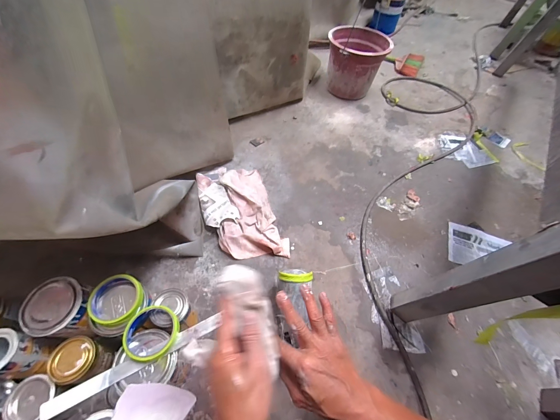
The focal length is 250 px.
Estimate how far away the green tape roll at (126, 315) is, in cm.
49.1
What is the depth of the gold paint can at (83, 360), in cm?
46.4
